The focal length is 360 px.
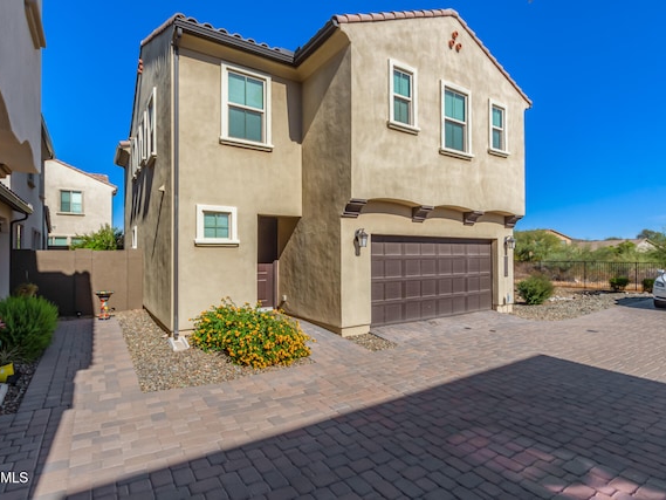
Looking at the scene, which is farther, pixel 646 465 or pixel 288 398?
pixel 288 398

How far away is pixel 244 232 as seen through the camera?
8.89m

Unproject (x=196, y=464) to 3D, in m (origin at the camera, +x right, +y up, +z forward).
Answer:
(-1.37, -2.14, 3.54)

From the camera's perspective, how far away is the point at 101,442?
391 centimetres

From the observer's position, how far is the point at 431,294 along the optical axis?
10326 millimetres

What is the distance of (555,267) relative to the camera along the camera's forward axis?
84.8ft

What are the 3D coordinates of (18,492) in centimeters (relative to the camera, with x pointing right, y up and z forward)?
(-277, -213, 306)

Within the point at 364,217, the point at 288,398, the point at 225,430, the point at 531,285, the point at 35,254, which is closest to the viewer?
the point at 225,430

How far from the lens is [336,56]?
856 cm

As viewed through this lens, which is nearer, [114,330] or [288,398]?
[288,398]

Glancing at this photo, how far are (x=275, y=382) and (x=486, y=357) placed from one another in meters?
4.32

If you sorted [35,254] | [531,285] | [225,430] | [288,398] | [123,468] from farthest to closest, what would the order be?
[531,285] > [35,254] > [288,398] > [225,430] > [123,468]

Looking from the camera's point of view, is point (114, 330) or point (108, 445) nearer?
point (108, 445)

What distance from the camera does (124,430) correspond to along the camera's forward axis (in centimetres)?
417

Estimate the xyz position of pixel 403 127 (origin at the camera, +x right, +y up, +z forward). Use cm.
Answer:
(173, 305, 897)

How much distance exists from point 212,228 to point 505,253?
9.41 m

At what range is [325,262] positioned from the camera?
28.8ft

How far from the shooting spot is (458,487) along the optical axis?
3.31 metres

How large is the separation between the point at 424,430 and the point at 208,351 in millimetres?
4490

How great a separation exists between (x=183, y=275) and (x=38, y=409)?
149 inches

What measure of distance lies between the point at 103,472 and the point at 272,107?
834cm

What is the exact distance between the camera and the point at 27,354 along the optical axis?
20.8 ft

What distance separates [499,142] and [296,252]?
7.49 m
